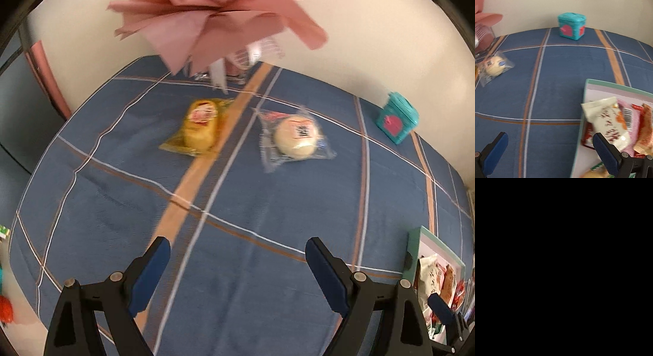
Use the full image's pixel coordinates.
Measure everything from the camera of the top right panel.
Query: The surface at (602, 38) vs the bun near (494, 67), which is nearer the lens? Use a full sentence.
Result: The nearer to the camera, of the surface at (602, 38) and the bun near (494, 67), is the bun near (494, 67).
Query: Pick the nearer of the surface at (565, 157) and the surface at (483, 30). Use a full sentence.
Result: Comparing the surface at (565, 157) with the surface at (483, 30), the nearer to the camera is the surface at (565, 157).
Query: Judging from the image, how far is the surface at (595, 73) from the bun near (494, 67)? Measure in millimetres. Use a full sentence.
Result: The 3D distance between the surface at (595, 73) and the bun near (494, 67) comes to 255 mm.
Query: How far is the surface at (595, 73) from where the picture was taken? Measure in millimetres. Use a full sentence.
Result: The camera's distance to the surface at (595, 73) comes out to 242 mm.
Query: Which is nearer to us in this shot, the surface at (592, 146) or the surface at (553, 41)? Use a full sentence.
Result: Looking at the surface at (592, 146) and the surface at (553, 41), what sits nearer the lens is the surface at (592, 146).
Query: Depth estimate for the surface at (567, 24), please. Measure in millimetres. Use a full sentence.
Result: The surface at (567, 24) appears at a camera distance of 286 mm.
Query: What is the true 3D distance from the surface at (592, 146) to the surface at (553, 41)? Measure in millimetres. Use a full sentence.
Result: The distance from the surface at (592, 146) to the surface at (553, 41) is 313 mm.
